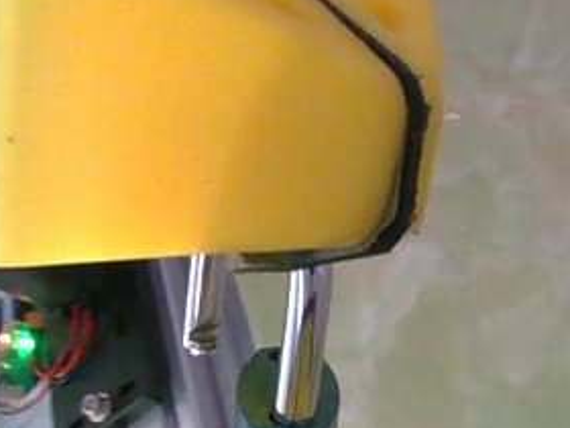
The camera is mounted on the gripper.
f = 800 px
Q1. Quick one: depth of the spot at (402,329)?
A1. 28.7 cm

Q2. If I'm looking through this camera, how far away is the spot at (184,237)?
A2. 6.9 cm

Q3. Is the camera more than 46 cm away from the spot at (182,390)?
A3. No

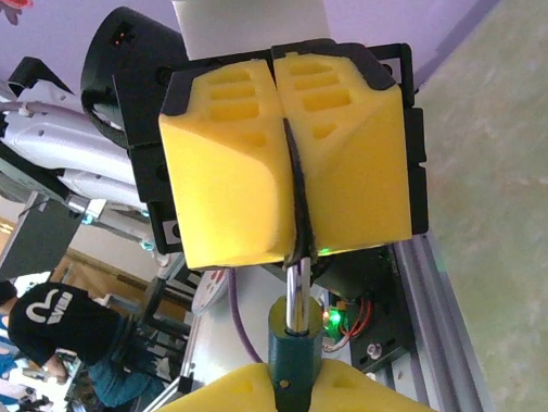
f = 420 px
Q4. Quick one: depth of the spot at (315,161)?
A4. 6.7 cm

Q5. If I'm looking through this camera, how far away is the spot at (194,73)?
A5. 11.3 cm

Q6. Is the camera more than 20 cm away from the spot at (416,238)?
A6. Yes

